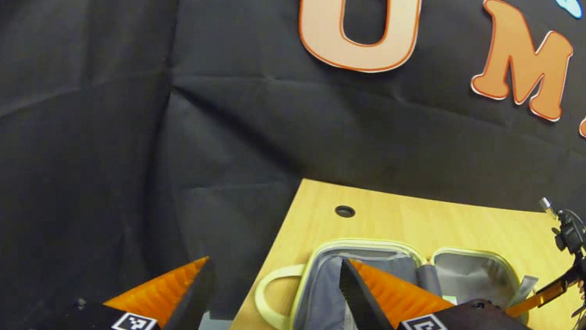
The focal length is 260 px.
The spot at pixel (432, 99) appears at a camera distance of 51.9cm.
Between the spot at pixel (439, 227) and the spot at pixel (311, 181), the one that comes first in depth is the spot at pixel (439, 227).
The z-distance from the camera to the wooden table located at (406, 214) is 56.8cm.
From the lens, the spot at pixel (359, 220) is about 53.6cm away.
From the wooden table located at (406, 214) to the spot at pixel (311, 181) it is 28.0cm.
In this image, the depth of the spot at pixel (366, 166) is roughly 65.0cm.
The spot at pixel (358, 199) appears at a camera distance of 62.4cm.
